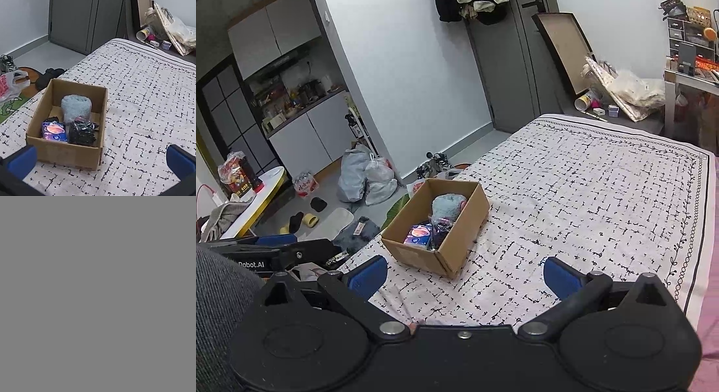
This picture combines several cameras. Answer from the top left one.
(1) Jaw opening for the fluffy light-blue roll seen at (76, 108) in meters? Round it. Number only.
Solution: 0.07
(2) How do the fluffy light-blue roll seen at (76, 108) and the patterned bedspread seen at (158, 102) compare, which is closer to the camera?
Solution: fluffy light-blue roll
(3) How far is the purple-blue packet seen at (54, 131) from where the picture was taken in meters? Round it. Number only.
Solution: 0.44
